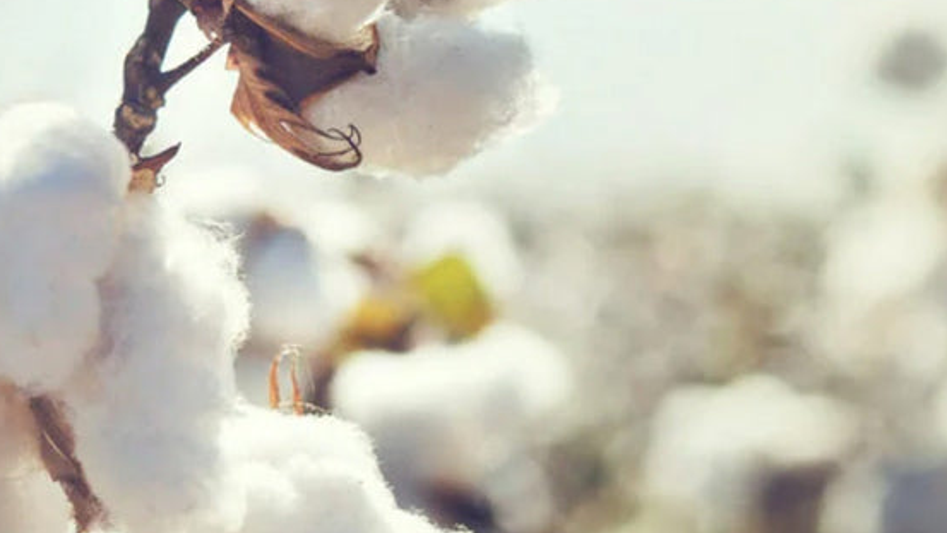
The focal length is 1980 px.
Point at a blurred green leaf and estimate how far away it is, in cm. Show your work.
Location: (454, 295)
Edges: (427, 263), (482, 328)
Size in pixels = √((482 − 427)² + (328 − 263)²) = 85 px
Real size ≈ 2.7 cm
Distance from the camera = focal length × real size / size in pixels = 1980 × 2.7 / 85 = 62.9 cm
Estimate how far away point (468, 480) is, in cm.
55.4
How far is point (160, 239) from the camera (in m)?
0.312
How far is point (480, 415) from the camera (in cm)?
56.9
